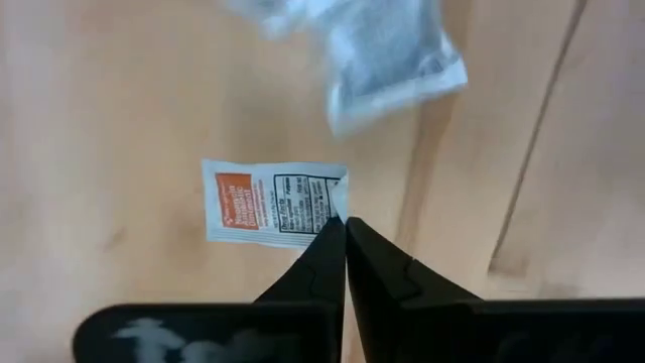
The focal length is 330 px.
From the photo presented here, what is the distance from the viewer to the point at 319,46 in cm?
11.7

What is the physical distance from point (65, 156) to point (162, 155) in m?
0.047

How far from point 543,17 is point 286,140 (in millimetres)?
98

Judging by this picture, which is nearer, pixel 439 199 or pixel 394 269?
pixel 394 269

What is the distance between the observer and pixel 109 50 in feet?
0.411

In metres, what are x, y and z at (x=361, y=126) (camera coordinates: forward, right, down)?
(0.127, 0.016, -0.021)

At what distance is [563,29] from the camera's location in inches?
4.25

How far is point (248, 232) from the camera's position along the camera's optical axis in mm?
148

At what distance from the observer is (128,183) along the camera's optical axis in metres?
0.147

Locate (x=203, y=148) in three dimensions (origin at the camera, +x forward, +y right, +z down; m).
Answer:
(0.137, -0.049, -0.014)

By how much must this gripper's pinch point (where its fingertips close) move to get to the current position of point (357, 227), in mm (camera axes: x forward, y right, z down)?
(-11, 1, -5)

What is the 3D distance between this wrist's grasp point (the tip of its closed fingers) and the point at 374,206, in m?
0.034

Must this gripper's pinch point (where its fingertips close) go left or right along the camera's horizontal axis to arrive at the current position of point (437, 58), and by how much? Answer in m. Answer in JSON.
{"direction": "right", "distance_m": 0.031}

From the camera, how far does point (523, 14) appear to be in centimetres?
10.7

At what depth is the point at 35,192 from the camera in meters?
0.154

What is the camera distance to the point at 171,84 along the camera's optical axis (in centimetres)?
12.8

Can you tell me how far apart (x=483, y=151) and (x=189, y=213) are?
5.02 inches

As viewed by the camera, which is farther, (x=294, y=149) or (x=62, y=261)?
(x=62, y=261)

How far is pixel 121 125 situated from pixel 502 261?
0.174 m

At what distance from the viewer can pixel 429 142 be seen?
0.127 meters

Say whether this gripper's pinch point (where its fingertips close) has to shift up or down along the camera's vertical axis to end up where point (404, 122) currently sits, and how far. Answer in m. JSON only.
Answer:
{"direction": "up", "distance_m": 0.041}

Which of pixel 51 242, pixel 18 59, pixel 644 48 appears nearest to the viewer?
pixel 644 48

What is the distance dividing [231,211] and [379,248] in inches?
3.28

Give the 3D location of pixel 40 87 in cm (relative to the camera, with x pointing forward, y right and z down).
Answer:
(13.4, -11.5, -3.9)

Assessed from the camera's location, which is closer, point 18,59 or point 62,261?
point 18,59

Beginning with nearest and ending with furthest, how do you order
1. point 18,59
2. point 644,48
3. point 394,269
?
point 394,269, point 644,48, point 18,59

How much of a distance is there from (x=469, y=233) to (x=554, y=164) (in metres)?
0.042
